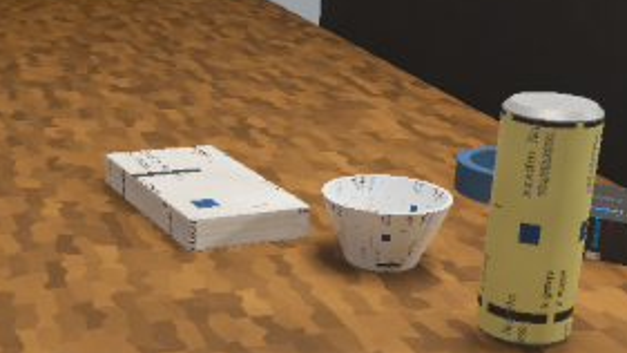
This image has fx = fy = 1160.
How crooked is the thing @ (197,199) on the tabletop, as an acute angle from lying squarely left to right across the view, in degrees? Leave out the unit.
61
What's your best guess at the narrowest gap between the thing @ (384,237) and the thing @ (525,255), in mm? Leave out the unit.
63
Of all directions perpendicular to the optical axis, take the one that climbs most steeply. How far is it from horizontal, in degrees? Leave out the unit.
74
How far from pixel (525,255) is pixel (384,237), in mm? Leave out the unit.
122
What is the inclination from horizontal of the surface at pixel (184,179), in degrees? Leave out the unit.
0
